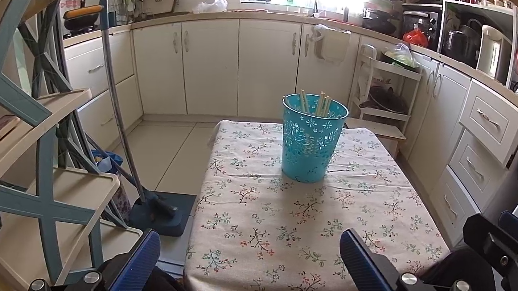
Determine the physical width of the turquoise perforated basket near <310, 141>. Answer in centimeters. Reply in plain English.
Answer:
The span of the turquoise perforated basket near <310, 141> from edge to edge is 11.5cm.
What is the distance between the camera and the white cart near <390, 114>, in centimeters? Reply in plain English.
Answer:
The white cart near <390, 114> has a depth from the camera of 111.4cm.
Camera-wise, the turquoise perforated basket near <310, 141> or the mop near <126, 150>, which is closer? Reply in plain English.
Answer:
For the turquoise perforated basket near <310, 141> versus the mop near <126, 150>, closer to the camera is the turquoise perforated basket.
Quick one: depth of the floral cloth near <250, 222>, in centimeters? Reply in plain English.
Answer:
Seen from the camera, the floral cloth near <250, 222> lies at a depth of 37.9cm.
